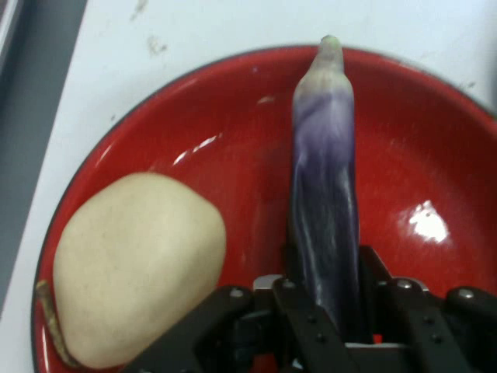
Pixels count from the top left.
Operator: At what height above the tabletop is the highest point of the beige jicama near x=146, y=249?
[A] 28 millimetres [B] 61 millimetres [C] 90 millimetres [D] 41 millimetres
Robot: [B] 61 millimetres
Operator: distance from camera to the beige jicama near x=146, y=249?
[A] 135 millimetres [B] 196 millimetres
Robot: [B] 196 millimetres
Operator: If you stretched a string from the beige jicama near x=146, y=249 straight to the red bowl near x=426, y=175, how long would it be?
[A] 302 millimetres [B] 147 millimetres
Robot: [B] 147 millimetres
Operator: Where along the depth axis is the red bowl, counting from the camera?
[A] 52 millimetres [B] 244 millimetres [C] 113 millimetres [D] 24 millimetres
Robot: [B] 244 millimetres
